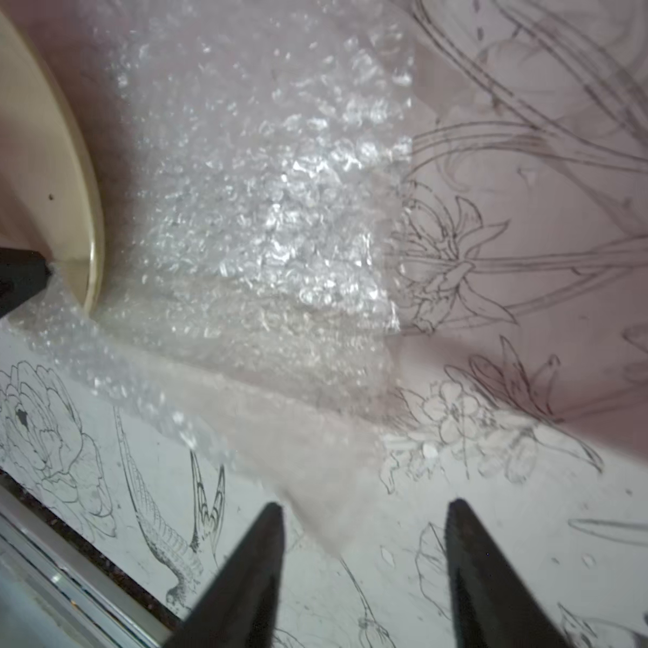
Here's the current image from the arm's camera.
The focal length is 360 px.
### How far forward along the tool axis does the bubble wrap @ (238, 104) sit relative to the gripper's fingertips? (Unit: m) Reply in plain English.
The gripper's remaining advance to be level with the bubble wrap @ (238, 104) is 0.088 meters.

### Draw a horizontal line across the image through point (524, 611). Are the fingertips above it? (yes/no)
Yes.

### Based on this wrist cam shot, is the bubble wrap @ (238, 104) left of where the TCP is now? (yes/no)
yes

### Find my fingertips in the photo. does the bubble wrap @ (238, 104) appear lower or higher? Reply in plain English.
The bubble wrap @ (238, 104) is higher in the photo.

